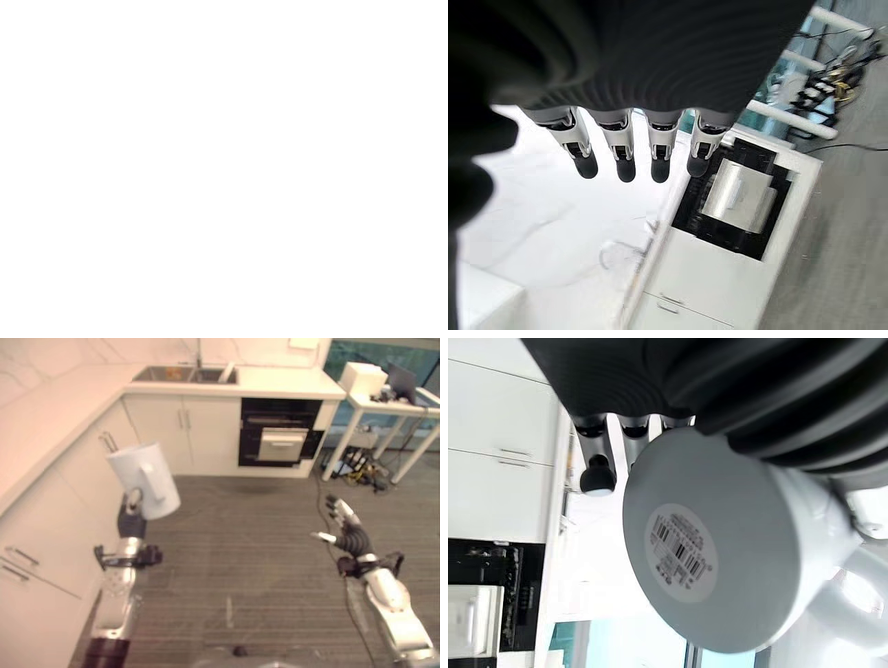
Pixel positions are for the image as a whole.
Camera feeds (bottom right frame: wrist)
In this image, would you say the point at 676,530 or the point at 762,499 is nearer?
the point at 762,499

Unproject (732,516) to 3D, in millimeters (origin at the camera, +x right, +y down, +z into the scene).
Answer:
(20, 0, 73)

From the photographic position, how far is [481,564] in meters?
0.965

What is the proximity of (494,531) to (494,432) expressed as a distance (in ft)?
1.451

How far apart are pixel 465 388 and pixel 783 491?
134.6 cm

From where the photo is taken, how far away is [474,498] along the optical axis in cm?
94.0

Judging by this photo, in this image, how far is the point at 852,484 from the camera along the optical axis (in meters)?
0.070

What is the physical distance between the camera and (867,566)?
96 millimetres

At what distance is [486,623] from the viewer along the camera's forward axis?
2.660 ft

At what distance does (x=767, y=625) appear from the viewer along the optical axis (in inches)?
2.87

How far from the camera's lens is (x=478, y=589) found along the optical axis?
2.593ft

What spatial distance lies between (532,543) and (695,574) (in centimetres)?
116.7

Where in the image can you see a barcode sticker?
[680, 551]

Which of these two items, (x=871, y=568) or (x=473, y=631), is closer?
(x=871, y=568)

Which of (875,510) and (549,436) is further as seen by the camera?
(549,436)

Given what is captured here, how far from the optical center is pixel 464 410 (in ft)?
2.951

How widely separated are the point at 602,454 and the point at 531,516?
111.2 cm

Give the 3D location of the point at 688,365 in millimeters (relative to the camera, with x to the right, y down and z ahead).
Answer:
(4, -35, 50)
